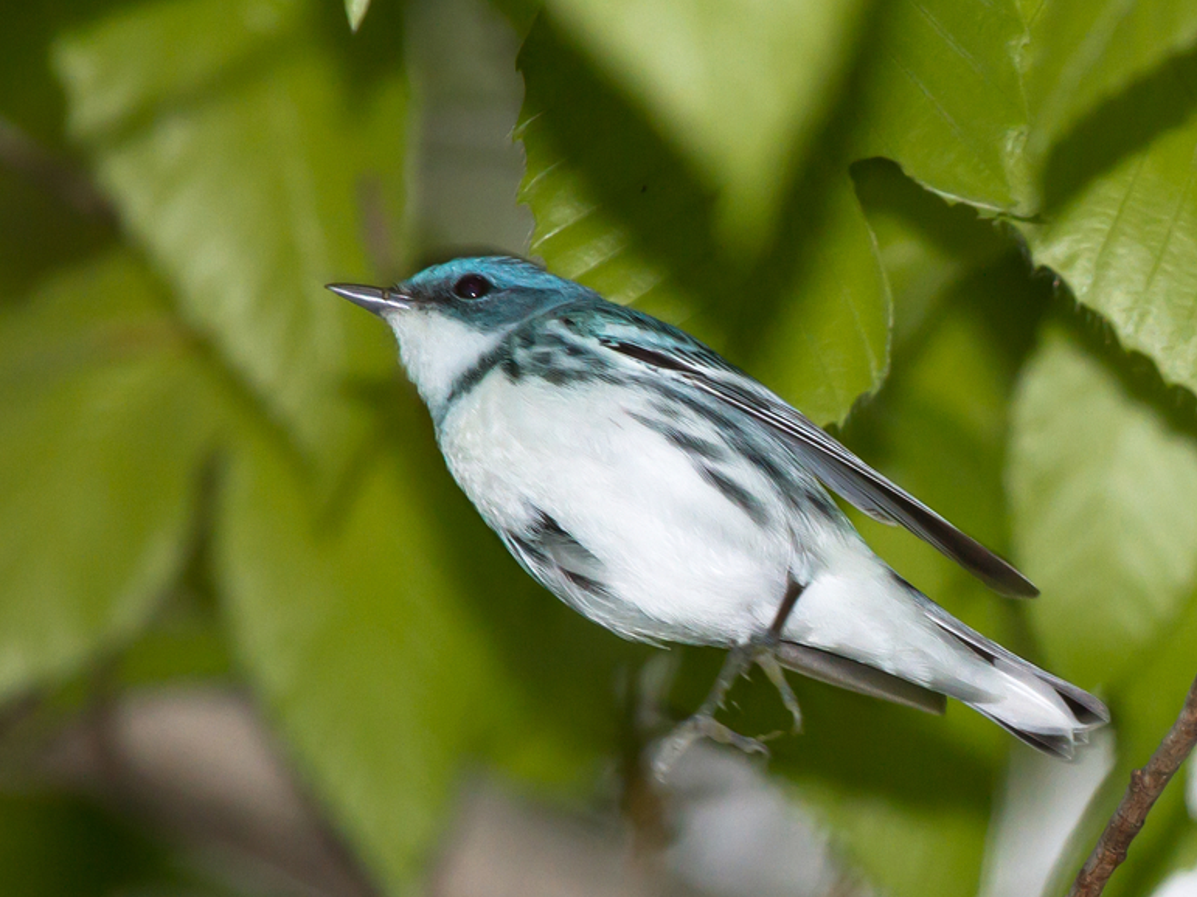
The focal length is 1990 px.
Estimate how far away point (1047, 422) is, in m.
0.302
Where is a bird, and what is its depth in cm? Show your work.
Position in the image: (694, 503)
Endpoints: (328, 286), (1073, 745)
Apparent size = √((1073 - 328)² + (745 - 286)²) = 875 px
Physical size ≈ 11.2 cm
Depth = focal length × physical size / apparent size = 1990 × 11.2 / 875 = 25.5 cm
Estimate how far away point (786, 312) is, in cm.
25.4
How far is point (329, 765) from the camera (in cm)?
35.4
